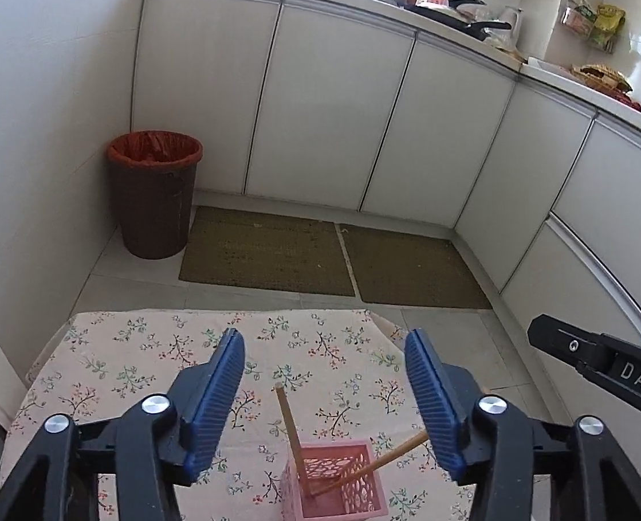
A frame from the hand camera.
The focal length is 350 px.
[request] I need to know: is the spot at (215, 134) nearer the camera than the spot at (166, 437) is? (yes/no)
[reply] No
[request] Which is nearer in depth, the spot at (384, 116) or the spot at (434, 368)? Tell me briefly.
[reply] The spot at (434, 368), by the look of it.
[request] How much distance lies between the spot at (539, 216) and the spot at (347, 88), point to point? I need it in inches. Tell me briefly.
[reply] Best guess: 27.0 in.
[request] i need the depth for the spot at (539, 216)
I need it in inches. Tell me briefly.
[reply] That's 35.1 in.
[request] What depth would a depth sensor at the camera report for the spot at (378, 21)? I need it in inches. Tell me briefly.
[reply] It's about 32.9 in away.
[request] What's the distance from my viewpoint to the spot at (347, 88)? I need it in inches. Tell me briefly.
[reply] It's roughly 37.9 in from the lens.
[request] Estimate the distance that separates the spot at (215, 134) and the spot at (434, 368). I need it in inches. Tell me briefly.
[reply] I'd say 41.8 in.
